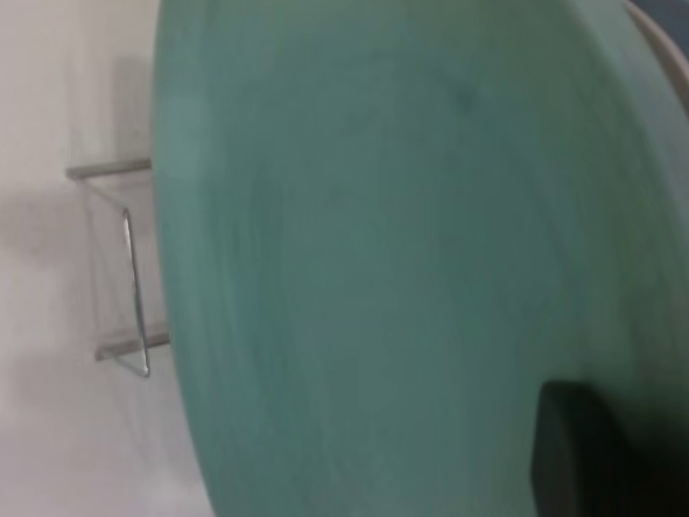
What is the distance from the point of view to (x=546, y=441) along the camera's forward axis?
119 millimetres

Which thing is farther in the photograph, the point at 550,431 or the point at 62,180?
the point at 62,180

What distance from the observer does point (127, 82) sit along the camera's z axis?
351 millimetres

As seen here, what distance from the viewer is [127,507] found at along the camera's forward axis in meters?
0.36

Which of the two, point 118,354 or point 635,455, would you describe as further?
point 118,354

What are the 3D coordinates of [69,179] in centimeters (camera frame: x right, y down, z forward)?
(-13.2, -3.8, 34.1)

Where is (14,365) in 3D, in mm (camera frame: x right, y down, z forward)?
(-156, 51, 336)

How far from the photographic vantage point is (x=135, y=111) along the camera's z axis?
1.161 ft

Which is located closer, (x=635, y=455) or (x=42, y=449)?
(x=635, y=455)

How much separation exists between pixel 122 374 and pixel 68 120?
128mm

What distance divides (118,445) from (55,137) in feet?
0.51

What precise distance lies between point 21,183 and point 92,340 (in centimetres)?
8.2

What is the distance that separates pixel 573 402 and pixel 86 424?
0.29 m

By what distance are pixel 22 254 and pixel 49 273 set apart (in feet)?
0.05

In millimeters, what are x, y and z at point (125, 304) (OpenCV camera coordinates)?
(-111, 23, 357)

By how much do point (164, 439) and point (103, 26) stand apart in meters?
0.21

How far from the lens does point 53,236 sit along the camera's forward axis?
0.34 meters

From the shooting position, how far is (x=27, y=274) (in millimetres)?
336

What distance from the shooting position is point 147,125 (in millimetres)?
357

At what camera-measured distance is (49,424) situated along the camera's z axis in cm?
34.5

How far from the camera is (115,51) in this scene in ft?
1.14
